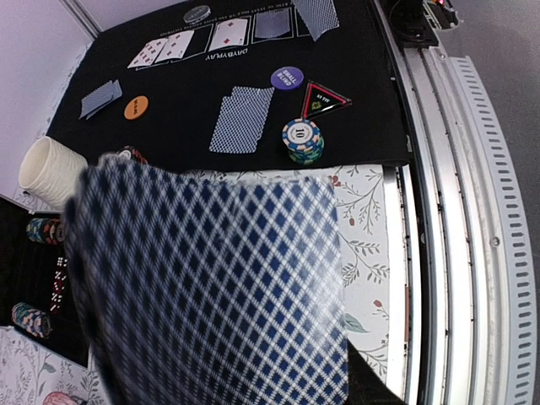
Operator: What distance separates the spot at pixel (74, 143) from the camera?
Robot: 448 mm
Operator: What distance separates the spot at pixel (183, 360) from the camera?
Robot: 50 mm
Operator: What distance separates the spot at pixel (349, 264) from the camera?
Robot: 272 mm
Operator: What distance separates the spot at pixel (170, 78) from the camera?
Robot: 443 mm
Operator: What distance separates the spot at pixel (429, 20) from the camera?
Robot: 370 mm
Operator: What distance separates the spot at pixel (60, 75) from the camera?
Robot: 571 mm
